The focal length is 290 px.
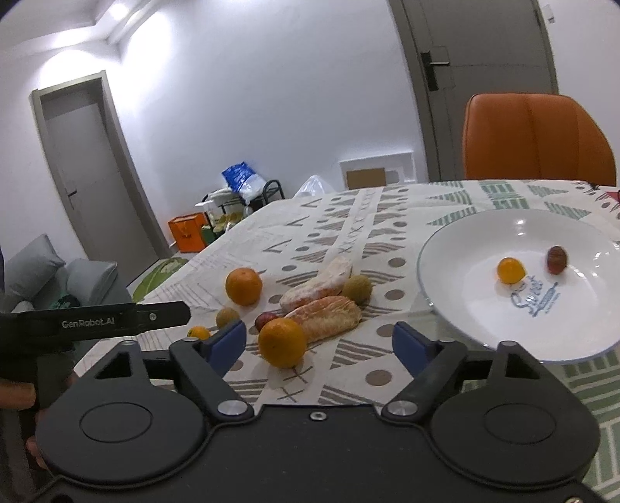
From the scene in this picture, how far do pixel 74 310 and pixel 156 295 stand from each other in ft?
0.90

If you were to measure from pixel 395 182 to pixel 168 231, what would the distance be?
2.17 m

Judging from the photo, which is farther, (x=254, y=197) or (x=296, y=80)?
(x=254, y=197)

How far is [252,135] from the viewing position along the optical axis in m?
1.87

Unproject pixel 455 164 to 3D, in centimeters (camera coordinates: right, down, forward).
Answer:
(79.1, -52.7, 148.5)

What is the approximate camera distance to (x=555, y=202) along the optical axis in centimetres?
31.0

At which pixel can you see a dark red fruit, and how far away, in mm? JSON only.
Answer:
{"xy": [557, 259], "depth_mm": 197}

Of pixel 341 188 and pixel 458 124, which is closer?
pixel 458 124

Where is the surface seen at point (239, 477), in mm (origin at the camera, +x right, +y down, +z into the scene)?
(-13, 38, 37)

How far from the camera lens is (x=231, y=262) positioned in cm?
41.1

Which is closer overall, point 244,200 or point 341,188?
point 341,188

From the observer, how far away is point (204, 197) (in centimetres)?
209.6

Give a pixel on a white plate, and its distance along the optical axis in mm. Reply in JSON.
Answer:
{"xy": [465, 310], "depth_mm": 209}

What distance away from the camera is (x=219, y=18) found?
4.691 feet

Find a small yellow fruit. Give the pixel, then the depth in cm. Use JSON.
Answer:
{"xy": [510, 270], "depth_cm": 21.3}

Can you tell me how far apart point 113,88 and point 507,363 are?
10.018ft

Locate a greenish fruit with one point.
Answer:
(228, 317)

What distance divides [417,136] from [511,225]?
1.46 m

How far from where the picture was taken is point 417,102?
4.547 ft

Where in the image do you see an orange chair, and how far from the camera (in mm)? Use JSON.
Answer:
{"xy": [539, 139], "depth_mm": 551}

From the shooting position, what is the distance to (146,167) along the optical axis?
231.9cm

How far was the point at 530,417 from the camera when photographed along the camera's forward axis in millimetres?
43
